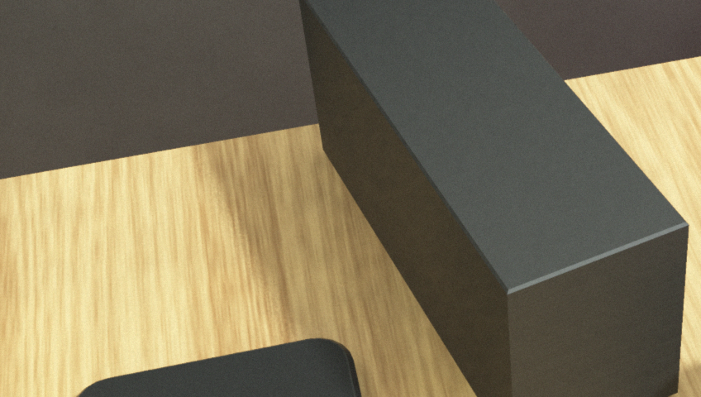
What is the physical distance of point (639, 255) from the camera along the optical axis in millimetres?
335

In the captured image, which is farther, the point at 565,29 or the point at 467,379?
the point at 565,29

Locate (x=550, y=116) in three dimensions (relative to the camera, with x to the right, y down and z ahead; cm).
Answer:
(5.0, -2.0, 36.6)

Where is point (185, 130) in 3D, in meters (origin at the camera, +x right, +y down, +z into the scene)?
(-0.075, -0.031, 0.677)

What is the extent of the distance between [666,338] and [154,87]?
351 mm

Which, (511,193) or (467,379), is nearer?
(511,193)

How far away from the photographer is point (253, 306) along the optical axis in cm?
41.4

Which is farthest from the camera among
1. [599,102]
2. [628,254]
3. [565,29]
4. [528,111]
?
[565,29]

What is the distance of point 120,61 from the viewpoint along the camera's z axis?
0.646 meters

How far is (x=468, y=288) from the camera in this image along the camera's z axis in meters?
0.354

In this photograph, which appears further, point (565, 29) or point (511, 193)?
point (565, 29)

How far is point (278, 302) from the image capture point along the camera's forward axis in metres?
0.414

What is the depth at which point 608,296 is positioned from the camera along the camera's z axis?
340mm

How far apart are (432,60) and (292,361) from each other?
0.284ft

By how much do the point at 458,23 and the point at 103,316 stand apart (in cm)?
12.9

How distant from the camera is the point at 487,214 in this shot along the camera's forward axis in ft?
1.127

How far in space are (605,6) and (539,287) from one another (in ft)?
1.176

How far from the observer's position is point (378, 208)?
415 mm

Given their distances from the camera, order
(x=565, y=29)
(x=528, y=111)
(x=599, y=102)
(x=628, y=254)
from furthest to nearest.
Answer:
(x=565, y=29) > (x=599, y=102) > (x=528, y=111) > (x=628, y=254)

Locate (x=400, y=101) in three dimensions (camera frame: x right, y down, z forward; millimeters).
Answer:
(13, -25, 377)

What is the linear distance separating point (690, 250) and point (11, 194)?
0.206 meters

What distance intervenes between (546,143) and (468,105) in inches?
0.97

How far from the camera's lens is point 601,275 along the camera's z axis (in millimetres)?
334
